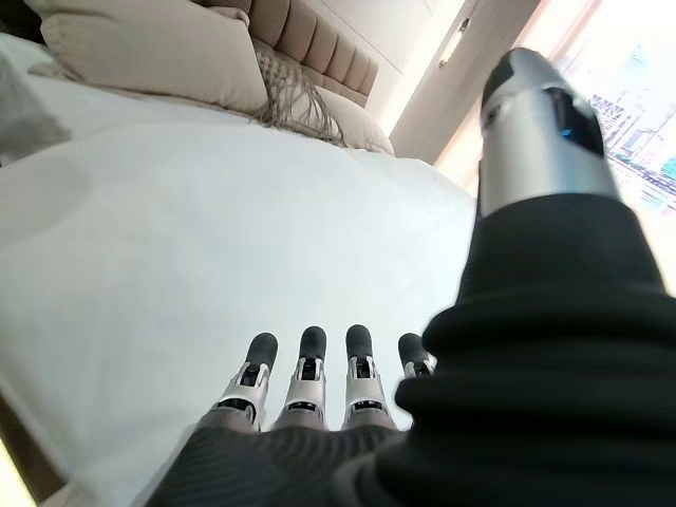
* **pillow pixel:** 158,53
* **headboard (x, y):** 318,53
